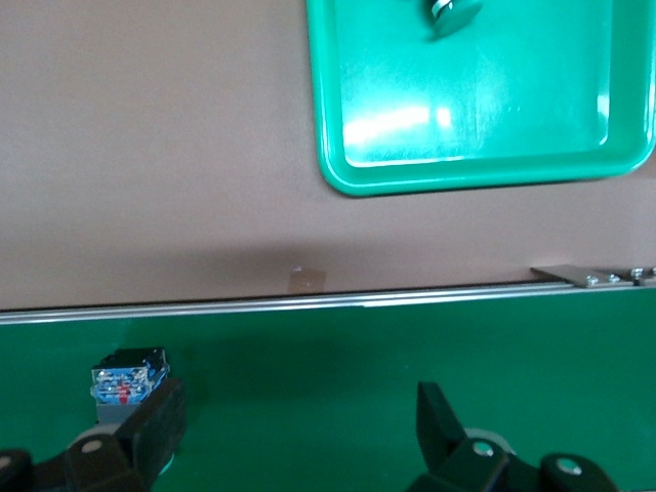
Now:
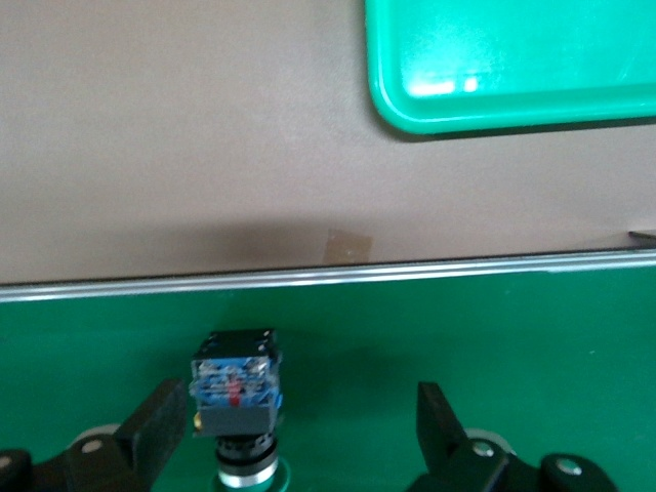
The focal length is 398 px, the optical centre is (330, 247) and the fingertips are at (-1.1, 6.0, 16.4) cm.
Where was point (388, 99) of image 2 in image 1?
[333, 171]
